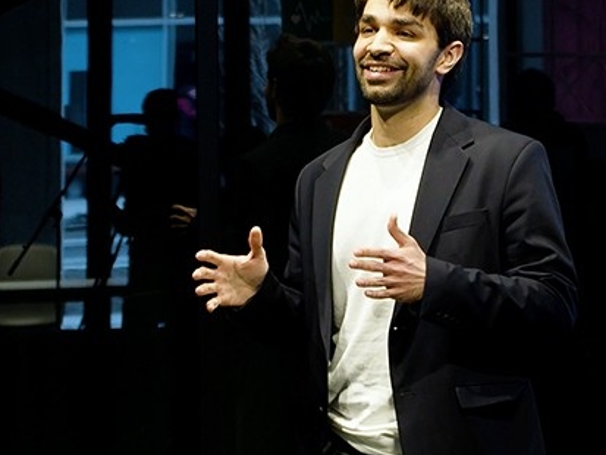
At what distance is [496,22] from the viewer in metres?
7.43

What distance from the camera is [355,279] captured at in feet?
15.9

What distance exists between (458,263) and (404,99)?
0.31m

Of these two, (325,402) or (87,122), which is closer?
(325,402)

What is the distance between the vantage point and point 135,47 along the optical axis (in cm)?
805

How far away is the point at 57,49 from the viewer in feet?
26.8

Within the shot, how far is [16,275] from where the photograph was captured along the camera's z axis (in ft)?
26.8

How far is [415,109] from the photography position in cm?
498

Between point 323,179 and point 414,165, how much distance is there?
215 millimetres

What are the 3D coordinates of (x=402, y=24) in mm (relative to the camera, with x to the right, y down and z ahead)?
(163, -333, 4935)

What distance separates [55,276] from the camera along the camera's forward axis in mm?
8233

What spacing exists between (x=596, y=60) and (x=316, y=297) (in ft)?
8.80

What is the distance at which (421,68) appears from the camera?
4.93 m

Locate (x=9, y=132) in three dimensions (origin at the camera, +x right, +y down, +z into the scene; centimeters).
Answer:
(-79, -26, 817)

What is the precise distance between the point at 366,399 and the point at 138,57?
332cm

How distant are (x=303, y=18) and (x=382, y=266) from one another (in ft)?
11.1

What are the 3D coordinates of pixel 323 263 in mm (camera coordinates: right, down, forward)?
(34, 59, 4953)

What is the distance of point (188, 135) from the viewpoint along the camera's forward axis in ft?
26.3

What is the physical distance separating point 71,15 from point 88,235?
1.96 ft

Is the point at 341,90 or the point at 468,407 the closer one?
the point at 468,407

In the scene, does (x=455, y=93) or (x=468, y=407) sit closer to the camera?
(x=468, y=407)
